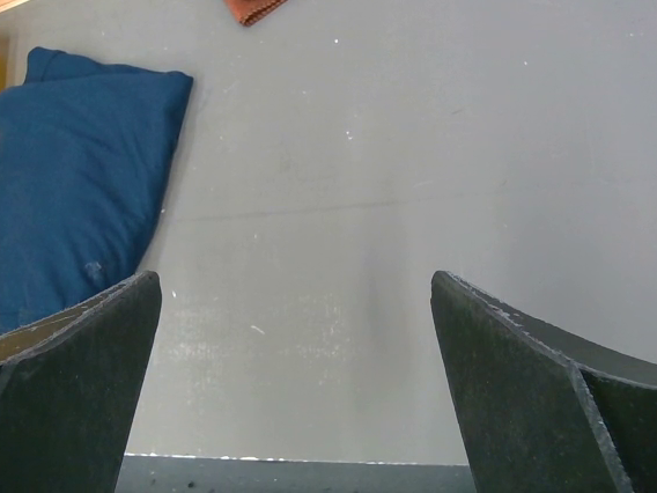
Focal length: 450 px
1. The blue cloth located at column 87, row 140 sideways from the fingers: how far? Give it in inches.
left by 7.2 inches
2. Robot self-check: advance 3.9 inches in gripper direction; still short of the blue cloth? Write 1 for yes and 0 for no.
1
